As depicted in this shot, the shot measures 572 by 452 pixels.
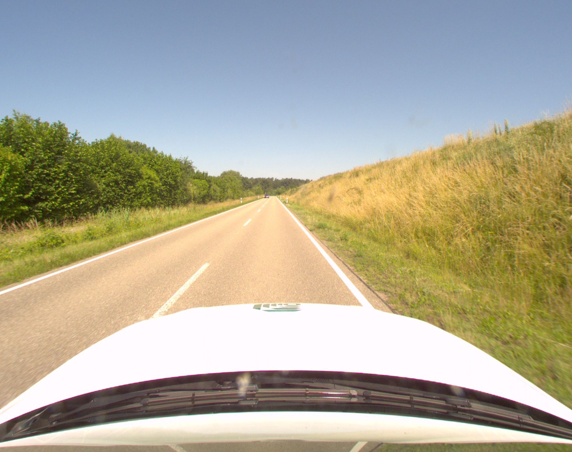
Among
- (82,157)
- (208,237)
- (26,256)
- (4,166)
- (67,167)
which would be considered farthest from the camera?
(82,157)

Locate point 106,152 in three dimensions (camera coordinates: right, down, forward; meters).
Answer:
(-14.67, -5.94, 22.65)

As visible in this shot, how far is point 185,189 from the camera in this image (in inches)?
1550

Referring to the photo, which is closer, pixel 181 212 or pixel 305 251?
pixel 305 251

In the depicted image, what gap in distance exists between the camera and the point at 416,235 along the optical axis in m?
9.23

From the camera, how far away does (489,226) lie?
7.01 metres

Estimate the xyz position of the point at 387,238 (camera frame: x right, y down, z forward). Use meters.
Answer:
(3.23, 0.36, 9.69)

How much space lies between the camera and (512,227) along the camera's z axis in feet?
21.9

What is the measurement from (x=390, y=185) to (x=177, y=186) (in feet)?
90.2

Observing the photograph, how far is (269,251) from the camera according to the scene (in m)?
7.94

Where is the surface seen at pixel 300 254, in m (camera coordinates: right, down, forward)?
(0.34, 0.67, 7.49)

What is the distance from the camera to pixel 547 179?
7580 mm

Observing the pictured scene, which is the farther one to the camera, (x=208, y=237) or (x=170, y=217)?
(x=170, y=217)

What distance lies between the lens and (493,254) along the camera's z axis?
662cm

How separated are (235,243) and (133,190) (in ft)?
65.0

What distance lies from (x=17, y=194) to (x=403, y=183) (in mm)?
18959

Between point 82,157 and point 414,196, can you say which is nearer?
point 414,196

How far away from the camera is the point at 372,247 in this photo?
879 centimetres

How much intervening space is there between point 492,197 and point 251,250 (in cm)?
631

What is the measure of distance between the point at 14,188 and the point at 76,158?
15.0 feet

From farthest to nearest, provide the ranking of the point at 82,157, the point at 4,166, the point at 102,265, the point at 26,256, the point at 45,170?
1. the point at 82,157
2. the point at 45,170
3. the point at 4,166
4. the point at 26,256
5. the point at 102,265

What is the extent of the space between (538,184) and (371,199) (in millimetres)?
7912

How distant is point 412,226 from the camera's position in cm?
960
